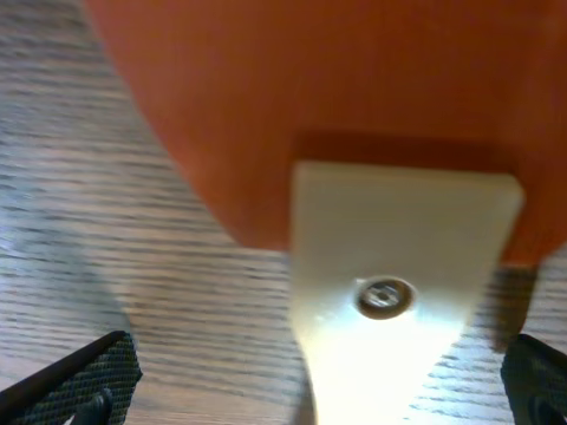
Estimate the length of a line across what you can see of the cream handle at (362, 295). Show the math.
Physical span ≈ 3.2 cm
Edges: (291, 291), (479, 302)
Span in the image = √((479 - 291)² + (302 - 291)²) = 188 px
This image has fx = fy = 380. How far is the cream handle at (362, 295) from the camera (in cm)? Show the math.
Distance = focal length · physical span / span in the image = 380 · 3.2 / 188 = 6.5 cm
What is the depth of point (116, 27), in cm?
4.7
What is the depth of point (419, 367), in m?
0.076
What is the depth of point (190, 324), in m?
0.095
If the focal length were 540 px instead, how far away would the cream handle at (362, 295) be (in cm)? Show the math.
Distance = focal length · physical span / span in the image = 540 · 3.2 / 188 = 9.2 cm
